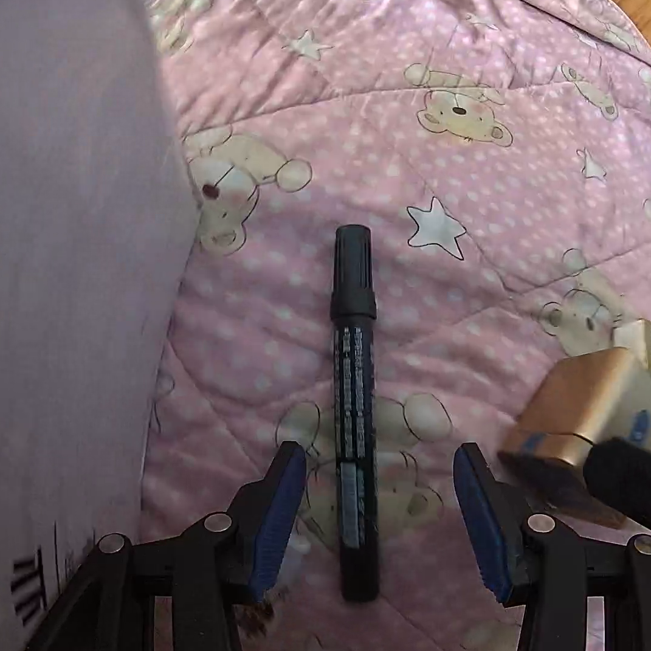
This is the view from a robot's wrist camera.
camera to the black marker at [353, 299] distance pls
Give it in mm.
It's roughly 123 millimetres from the lens.
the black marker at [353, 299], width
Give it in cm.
About 1.2 centimetres, judging by the image.
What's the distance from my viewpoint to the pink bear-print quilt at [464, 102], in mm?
That's 161 millimetres.
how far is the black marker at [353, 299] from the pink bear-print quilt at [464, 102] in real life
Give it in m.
Approximately 0.132 metres.
